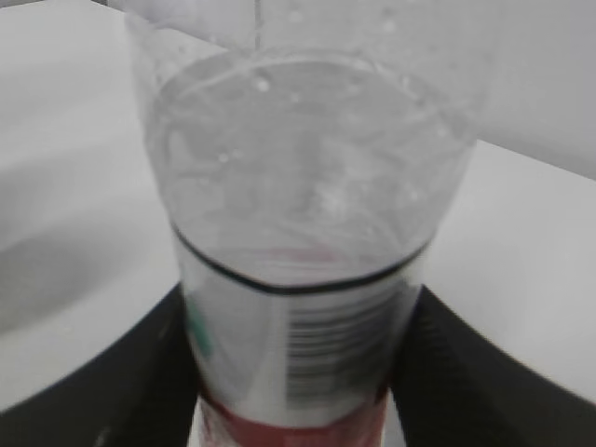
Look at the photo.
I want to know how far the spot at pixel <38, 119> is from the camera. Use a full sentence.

From the viewpoint of this photo, the spot at pixel <38, 119> is 0.403 m away.

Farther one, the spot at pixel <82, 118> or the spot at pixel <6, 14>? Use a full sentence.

Of the spot at pixel <82, 118> and the spot at pixel <6, 14>, the camera is farther from the spot at pixel <6, 14>.

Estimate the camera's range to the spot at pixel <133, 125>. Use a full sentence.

From the lens, the spot at pixel <133, 125> is about 0.394 m away.

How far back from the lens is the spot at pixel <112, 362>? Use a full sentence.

Looking through the camera, the spot at pixel <112, 362> is about 0.078 m away.

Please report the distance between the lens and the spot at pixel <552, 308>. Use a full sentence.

The spot at pixel <552, 308> appears at a camera distance of 0.228 m.

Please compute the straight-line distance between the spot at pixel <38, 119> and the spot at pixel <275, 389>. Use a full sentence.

The 3D distance between the spot at pixel <38, 119> and the spot at pixel <275, 389> comes to 0.404 m.

